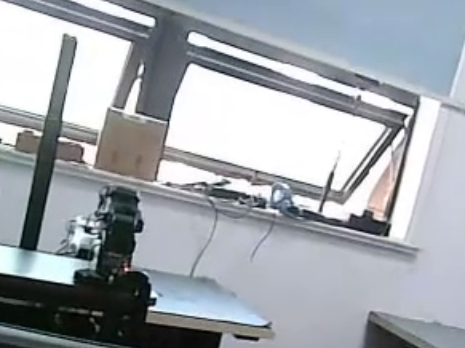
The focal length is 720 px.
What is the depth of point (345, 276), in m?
2.38
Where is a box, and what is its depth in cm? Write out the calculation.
Pixel: (133, 139)
Edges: (100, 137), (162, 152)
Size in pixels = sqrt((162 - 100)^2 + (152 - 137)^2) = 64 px
Physical size ≈ 17.2 cm
Depth = focal length * physical size / size in pixels = 720 * 17.2 / 64 = 193.5 cm
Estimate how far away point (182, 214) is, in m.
2.16
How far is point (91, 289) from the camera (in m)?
1.15
